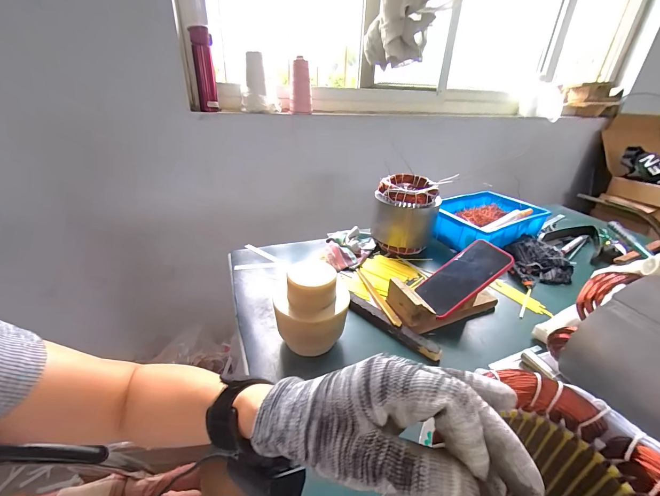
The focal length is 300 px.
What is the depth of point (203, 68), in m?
0.81
